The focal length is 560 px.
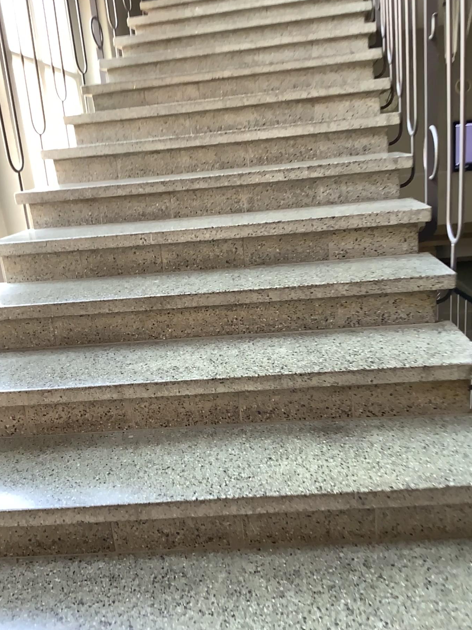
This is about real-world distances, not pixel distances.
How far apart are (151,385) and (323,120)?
161cm

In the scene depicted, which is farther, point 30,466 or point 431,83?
point 431,83

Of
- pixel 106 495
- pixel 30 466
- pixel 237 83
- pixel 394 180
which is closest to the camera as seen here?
pixel 106 495

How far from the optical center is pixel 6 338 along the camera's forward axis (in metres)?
1.85

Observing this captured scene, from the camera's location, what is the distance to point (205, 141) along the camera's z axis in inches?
98.6

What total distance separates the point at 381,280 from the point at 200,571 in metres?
0.97

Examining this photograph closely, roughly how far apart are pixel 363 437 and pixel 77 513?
72cm

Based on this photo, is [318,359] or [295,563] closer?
[295,563]

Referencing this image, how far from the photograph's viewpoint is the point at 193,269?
6.68 ft

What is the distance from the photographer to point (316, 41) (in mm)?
3175

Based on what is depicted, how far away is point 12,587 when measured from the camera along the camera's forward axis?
126 cm

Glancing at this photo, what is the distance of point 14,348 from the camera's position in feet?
6.06

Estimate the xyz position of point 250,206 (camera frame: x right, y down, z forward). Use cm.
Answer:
(6, -44, 225)

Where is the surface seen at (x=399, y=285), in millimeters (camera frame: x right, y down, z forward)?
(494, -89, 1691)

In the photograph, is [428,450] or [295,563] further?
[428,450]

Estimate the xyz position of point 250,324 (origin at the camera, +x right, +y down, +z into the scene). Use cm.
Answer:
(5, 3, 178)

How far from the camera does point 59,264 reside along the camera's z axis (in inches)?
83.1

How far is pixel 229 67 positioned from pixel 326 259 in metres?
1.63

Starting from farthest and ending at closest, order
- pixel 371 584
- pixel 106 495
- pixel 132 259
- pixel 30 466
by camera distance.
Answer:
pixel 132 259 → pixel 30 466 → pixel 106 495 → pixel 371 584

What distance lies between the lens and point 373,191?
7.38ft

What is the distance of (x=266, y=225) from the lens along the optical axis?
201 cm

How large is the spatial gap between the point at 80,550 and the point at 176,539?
23cm

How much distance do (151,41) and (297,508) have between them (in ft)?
10.5
